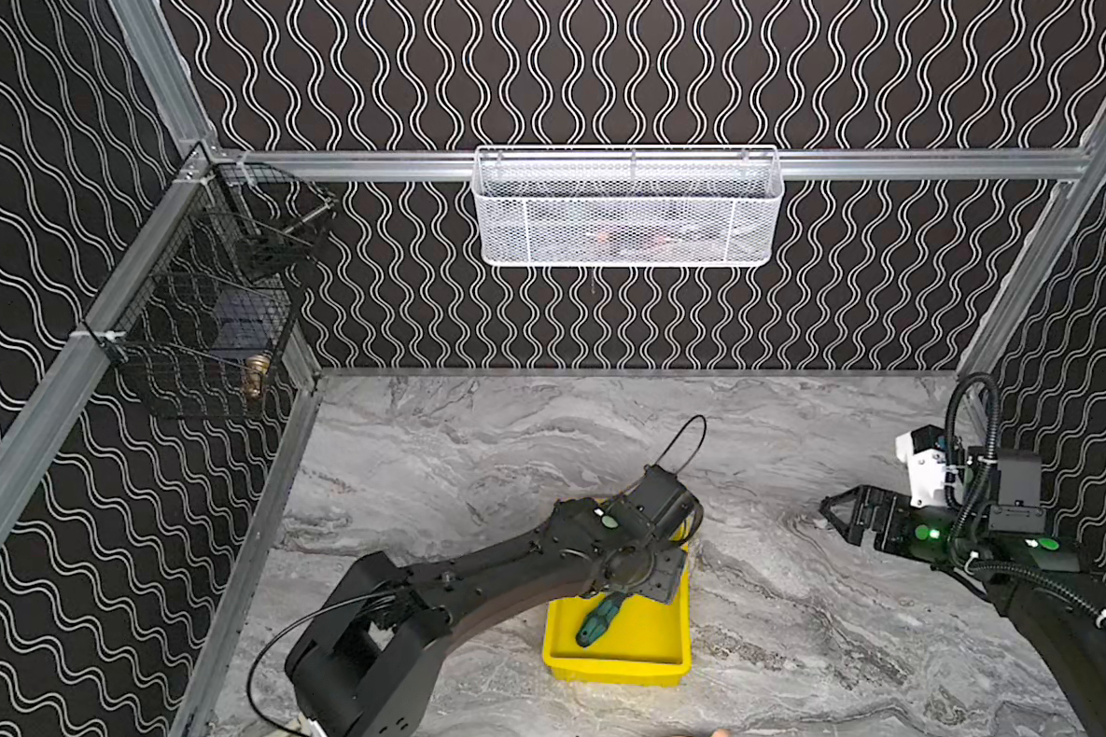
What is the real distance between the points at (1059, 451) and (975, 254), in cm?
32.5
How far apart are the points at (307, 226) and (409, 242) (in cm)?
17.3
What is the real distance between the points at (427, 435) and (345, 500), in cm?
16.4
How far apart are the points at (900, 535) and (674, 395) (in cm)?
53.2
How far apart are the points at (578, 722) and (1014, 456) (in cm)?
57.1
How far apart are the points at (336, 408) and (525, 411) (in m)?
0.321
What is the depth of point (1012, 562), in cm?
58.3
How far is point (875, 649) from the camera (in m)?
0.915
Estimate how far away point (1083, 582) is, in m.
0.559
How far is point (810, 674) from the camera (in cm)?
89.8
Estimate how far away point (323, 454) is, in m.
1.125
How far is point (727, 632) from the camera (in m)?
0.932
